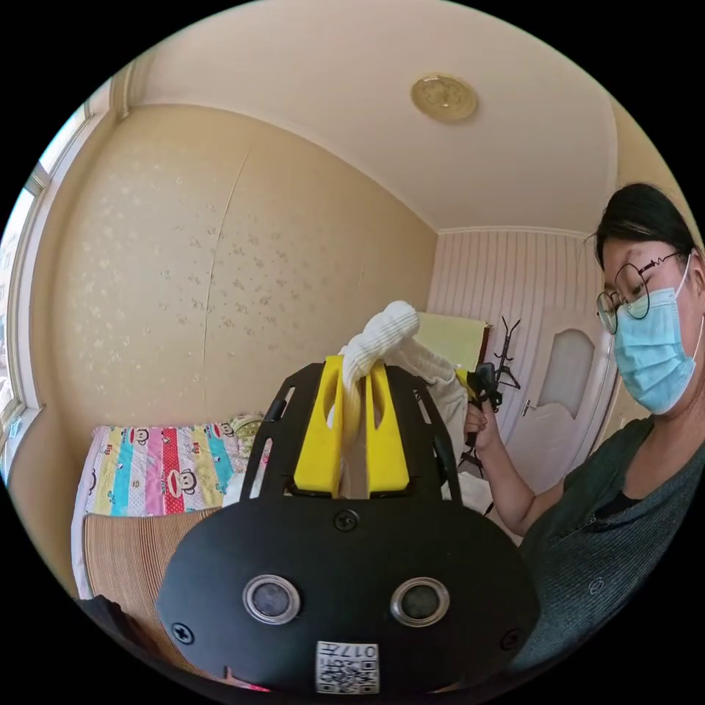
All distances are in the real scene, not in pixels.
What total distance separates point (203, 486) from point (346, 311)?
1.685 meters

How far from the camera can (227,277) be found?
1183mm

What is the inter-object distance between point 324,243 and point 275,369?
1.122 metres

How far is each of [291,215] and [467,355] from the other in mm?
2057

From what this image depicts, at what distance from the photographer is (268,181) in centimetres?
113.3

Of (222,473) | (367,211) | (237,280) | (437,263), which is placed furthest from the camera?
(437,263)

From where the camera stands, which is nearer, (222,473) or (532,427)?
(222,473)

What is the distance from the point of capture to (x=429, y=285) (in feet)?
8.394

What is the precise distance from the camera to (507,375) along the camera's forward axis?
1.835 metres

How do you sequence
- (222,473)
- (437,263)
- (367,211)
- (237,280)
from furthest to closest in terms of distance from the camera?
(437,263), (367,211), (237,280), (222,473)

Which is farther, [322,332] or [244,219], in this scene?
[322,332]

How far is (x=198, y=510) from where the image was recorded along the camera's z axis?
60.2 centimetres

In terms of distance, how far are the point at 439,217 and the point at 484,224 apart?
1.860 feet

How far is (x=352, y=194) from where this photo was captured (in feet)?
5.210

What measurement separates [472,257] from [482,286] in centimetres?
41.5

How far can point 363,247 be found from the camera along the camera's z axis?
5.950 feet

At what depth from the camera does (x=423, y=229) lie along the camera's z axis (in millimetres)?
2278

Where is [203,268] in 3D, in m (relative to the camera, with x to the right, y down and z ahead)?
(-1.006, -0.591, 1.060)

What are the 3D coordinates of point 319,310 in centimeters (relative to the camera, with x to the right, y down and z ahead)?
(-30.9, -40.3, 169.0)

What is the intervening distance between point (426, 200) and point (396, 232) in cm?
55.4

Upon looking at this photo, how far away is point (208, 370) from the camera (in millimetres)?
1215

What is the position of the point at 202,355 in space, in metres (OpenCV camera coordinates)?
(-1.039, -0.017, 1.170)

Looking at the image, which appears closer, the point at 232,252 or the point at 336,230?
the point at 232,252
